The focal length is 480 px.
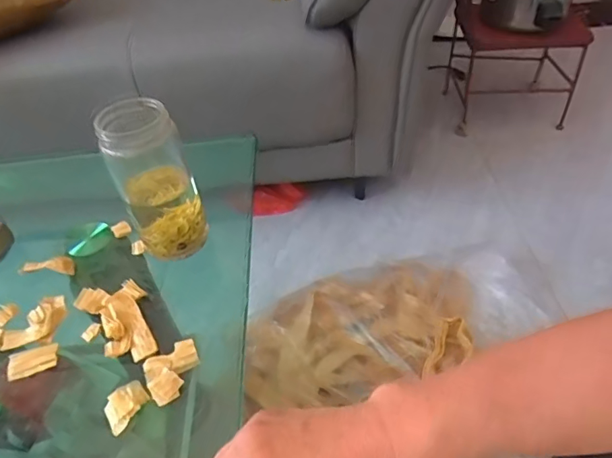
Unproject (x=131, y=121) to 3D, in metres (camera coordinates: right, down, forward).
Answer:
(-0.155, -0.095, 0.429)

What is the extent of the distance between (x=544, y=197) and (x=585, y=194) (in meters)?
0.103

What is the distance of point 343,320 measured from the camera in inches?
33.78

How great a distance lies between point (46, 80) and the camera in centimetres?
95.2

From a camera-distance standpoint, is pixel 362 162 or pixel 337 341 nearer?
pixel 337 341

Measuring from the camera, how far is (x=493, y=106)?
135.0 centimetres

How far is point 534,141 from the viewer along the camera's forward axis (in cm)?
142.0

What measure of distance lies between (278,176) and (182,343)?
704 mm

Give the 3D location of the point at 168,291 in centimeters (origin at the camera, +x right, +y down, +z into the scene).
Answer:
(-23.4, 10.7, 82.3)

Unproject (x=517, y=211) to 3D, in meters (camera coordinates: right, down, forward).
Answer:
(0.538, -0.045, 1.231)

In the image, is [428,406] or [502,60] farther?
[502,60]

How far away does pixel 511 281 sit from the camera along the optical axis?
93.6 cm

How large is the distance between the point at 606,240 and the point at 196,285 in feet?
3.027

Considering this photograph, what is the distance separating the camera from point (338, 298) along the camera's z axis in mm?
872

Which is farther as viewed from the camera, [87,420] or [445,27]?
[445,27]

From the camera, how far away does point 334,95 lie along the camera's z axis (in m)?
0.976

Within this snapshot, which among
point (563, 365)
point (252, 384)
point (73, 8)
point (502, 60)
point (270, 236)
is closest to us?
point (563, 365)

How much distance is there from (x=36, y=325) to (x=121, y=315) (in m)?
0.082

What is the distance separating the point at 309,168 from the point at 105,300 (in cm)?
66.3

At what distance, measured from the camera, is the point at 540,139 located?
1.414 m

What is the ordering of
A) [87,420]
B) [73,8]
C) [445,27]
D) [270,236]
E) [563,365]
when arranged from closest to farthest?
[563,365] → [87,420] → [73,8] → [270,236] → [445,27]

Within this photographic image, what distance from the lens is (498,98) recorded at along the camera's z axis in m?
1.338

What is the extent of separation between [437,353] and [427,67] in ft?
3.756
